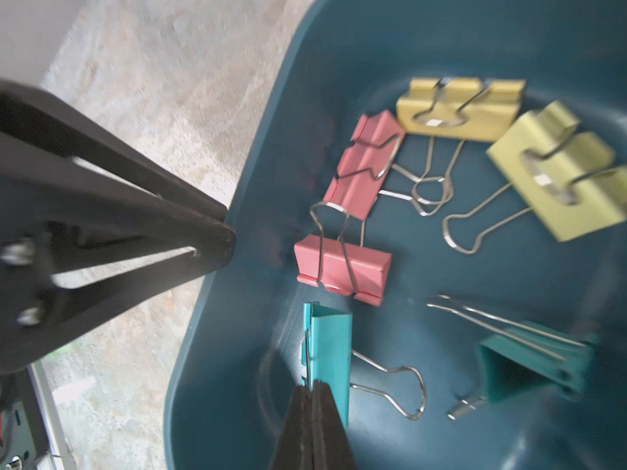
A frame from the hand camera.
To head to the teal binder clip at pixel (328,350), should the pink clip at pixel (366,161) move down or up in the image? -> down
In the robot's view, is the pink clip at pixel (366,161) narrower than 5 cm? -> yes
